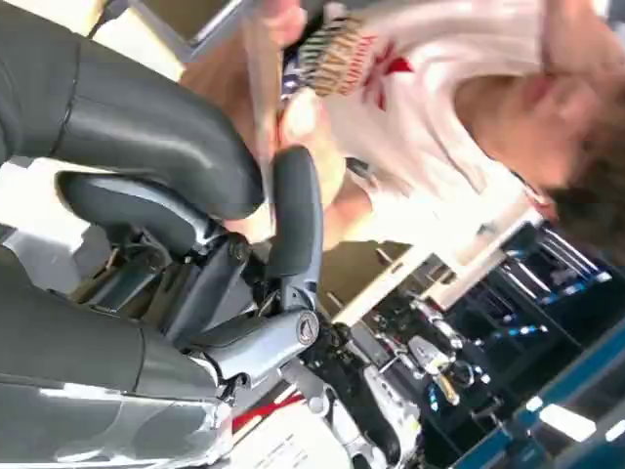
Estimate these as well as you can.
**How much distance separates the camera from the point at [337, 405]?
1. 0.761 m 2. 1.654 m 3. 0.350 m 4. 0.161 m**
2

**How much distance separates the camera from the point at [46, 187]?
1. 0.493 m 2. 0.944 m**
1

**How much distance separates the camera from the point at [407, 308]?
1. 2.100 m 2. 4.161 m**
2

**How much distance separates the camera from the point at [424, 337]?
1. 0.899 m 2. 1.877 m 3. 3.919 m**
3

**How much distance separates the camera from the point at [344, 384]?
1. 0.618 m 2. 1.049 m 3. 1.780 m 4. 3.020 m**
3

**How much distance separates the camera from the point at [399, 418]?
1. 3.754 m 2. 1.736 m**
2

